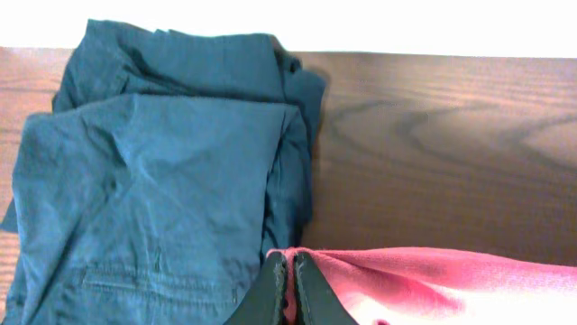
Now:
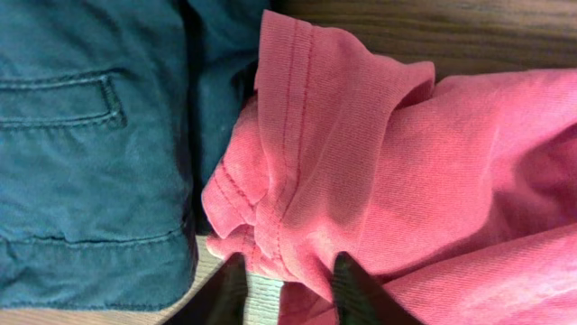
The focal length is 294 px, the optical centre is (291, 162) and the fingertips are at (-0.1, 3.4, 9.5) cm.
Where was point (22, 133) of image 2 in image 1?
[196, 306]
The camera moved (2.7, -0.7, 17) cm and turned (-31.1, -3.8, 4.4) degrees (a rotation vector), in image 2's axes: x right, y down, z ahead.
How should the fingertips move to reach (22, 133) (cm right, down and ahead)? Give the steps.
Match in image 1: (196, 306)
Lens distortion: small
With the camera's turn undone = (196, 306) rotated by (31.1, 3.8, -4.4) degrees = (230, 141)
Parallax in x = 230 - 22 = 208 px
Pixels from centre = 230 - 291 = -61 px
Depth = (focal length · move right - pixels from centre · move ahead) / parallax = (294 · 2.7 - (-61) · 17) / 208 = (793.8 - (-1037)) / 208 = 1830.8 / 208 = 8.8 cm
Right of the camera = (x - centre x) · depth / focal length = (22 - 291) · 8.8 / 294 = -8.1 cm
Down from the camera = (y - centre y) · depth / focal length = (133 - 162) · 8.8 / 294 = -0.9 cm
From the fingertips = (right, down, depth) - fingertips = (-8.1, -0.9, 8.8) - (-0.1, 3.4, 9.5) = (-8.0, -4.3, -0.7) cm
Between the fingers? no
